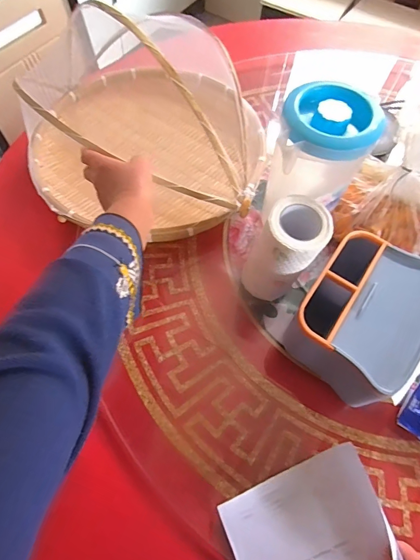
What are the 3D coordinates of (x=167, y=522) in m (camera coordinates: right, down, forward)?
(-0.051, 0.292, 0.452)

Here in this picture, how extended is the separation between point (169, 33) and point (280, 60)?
0.944 ft

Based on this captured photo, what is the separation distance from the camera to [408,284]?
1.574 ft

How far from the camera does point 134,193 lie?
41.1 centimetres

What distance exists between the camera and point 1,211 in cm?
67.9

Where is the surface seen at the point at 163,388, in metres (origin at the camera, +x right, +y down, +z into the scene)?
(-0.067, 0.155, 0.531)

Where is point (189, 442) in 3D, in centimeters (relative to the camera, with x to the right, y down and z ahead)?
(-2.8, 21.5, 49.8)

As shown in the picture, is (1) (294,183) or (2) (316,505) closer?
(2) (316,505)

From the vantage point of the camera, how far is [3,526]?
0.555 ft

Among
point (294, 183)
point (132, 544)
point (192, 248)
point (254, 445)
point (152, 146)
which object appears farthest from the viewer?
point (152, 146)

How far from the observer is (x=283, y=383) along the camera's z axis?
2.040 feet

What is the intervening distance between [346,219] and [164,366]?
1.212 ft

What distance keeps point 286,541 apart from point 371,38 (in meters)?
1.083

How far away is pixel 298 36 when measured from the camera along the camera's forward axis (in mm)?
957

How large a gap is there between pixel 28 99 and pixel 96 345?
14.82 inches

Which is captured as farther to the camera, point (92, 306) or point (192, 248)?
point (192, 248)

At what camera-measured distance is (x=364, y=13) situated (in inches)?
68.95

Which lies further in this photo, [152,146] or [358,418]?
[152,146]

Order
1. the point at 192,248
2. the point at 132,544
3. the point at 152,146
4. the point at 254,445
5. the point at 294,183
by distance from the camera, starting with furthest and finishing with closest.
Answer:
the point at 152,146 → the point at 192,248 → the point at 294,183 → the point at 254,445 → the point at 132,544

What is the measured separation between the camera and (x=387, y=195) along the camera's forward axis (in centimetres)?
58.7

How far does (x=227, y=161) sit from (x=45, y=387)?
17.09 inches

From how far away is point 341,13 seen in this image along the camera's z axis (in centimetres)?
173.1

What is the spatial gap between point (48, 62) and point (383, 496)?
849mm
